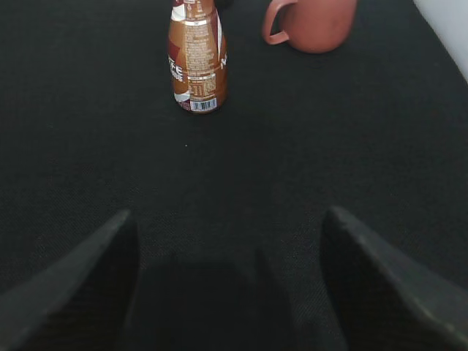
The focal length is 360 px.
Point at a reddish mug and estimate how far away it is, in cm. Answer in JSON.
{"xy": [314, 21], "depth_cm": 39.7}
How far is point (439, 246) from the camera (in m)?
0.29
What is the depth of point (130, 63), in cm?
41.2
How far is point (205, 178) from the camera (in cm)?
32.2
